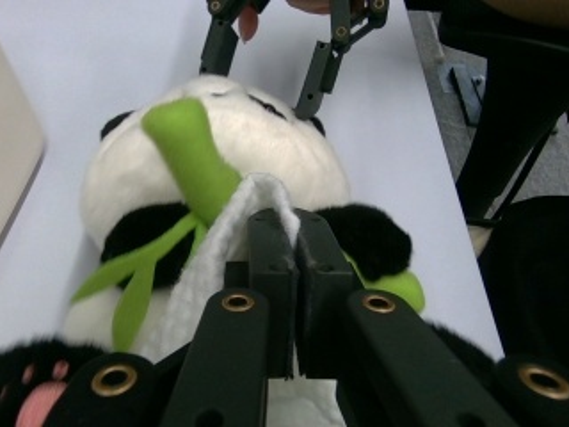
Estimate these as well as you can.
So how far away from us is the surface at (356, 356) in this picture (m)? Digits only.

0.072

What's the range from the camera to the surface at (568, 338) (m)? Digits only.

0.304

Tell me the distance from the viewpoint to the surface at (285, 233). (in m) Digits only.

0.097

So how far away from us is the surface at (207, 271) in this picture (m)? Digits only.

0.092

How far into the scene is the surface at (134, 189), counting from the camera (m)? Digits only.

0.155

between the surface at (240, 136) and the surface at (553, 139) which is further from camera

surface at (553, 139)

